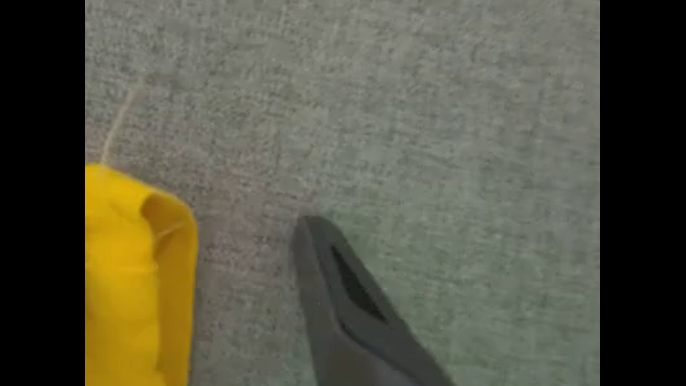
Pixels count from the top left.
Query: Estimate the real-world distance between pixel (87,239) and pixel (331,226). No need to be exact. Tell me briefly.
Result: approx 4 centimetres
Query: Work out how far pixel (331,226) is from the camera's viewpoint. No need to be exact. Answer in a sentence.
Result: It's 10 centimetres away.
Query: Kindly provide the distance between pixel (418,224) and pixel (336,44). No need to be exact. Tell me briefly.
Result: Around 3 centimetres, point to point.
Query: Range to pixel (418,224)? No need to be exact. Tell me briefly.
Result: 11 centimetres, roughly.
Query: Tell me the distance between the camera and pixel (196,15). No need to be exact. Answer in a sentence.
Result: Its depth is about 10 centimetres.
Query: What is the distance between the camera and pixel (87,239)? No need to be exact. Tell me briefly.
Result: Approximately 9 centimetres.
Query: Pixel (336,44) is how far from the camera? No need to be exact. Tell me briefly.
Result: Maybe 11 centimetres.
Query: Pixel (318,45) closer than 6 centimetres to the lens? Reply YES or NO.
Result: NO
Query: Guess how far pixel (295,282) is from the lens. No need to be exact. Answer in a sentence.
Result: It's about 10 centimetres away.
